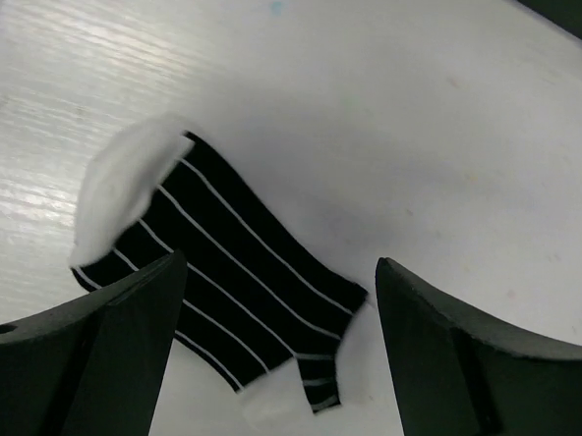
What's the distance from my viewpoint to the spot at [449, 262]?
9.5 inches

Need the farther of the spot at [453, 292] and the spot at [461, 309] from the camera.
the spot at [453, 292]

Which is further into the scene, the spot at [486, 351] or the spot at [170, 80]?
the spot at [170, 80]

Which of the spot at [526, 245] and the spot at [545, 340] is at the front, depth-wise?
the spot at [545, 340]

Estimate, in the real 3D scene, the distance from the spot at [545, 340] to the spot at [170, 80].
6.8 inches

